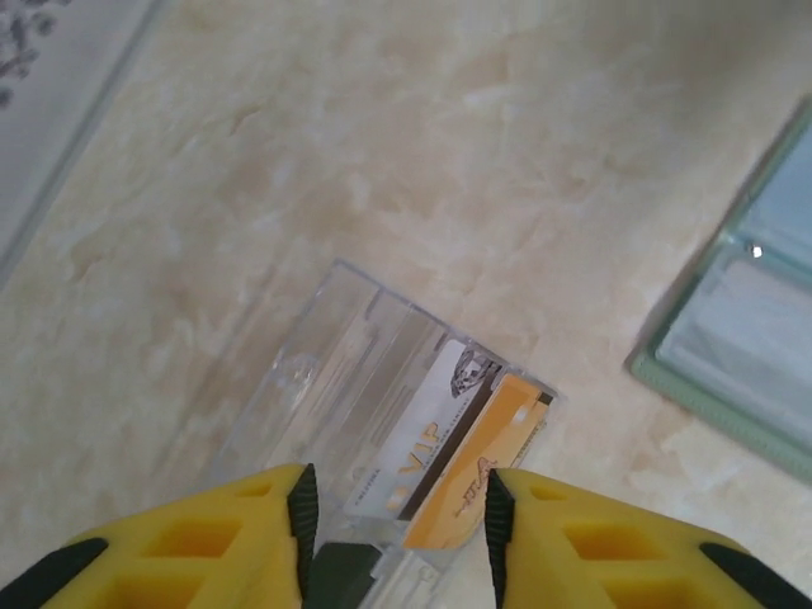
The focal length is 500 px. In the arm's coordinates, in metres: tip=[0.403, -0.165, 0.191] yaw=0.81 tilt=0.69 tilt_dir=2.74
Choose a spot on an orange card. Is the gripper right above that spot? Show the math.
Orange card: pixel (490, 457)
Going straight down, the gripper lands at: (487, 439)
Gap right in the image ≈ 0.000 m
Gap up in the image ≈ -0.008 m
Image right, in the arm's axes = (cos(yaw), sin(yaw)) = (cos(0.81), sin(0.81)) = (0.689, 0.724)
Image up, in the arm's axes = (-sin(yaw), cos(yaw)) = (-0.724, 0.689)
Move = gap right × image right + gap up × image up = 0.000 × (0.689, 0.724) + (-0.008) × (-0.724, 0.689) = (0.006, -0.006) m
New position = tip + move = (0.403, -0.165) + (0.006, -0.006) = (0.409, -0.171) m
Distance to move = √(0.006² + (-0.006)²) = 0.008 m
Lined up (within 0.02 m)? 0.008 < 0.02, so yes
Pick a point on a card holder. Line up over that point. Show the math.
Card holder: pixel (749, 330)
Going straight down, the gripper lands at: (487, 439)
Gap right in the image ≈ 0.117 m
Gap up in the image ≈ 0.049 m
Image right, in the arm's axes = (cos(yaw), sin(yaw)) = (cos(0.81), sin(0.81)) = (0.689, 0.724)
Image up, in the arm's axes = (-sin(yaw), cos(yaw)) = (-0.724, 0.689)
Move = gap right × image right + gap up × image up = 0.117 × (0.689, 0.724) + 0.049 × (-0.724, 0.689) = (0.045, 0.118) m
New position = tip + move = (0.403, -0.165) + (0.045, 0.118) = (0.448, -0.047) m
Distance to move = √(0.045² + 0.118²) = 0.126 m
Lined up to begin with (within 0.02 m)? 0.126 ≥ 0.02, so no
